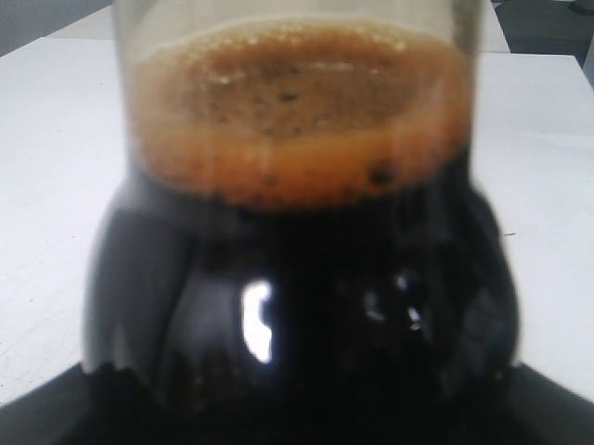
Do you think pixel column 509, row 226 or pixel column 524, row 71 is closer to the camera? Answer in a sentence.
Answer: It's pixel column 509, row 226.
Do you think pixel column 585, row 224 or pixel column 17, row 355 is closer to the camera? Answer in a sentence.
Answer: It's pixel column 17, row 355.
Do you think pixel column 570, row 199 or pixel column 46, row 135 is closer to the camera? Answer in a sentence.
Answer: It's pixel column 570, row 199.
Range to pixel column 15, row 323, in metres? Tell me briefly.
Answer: About 0.27 m from the camera.
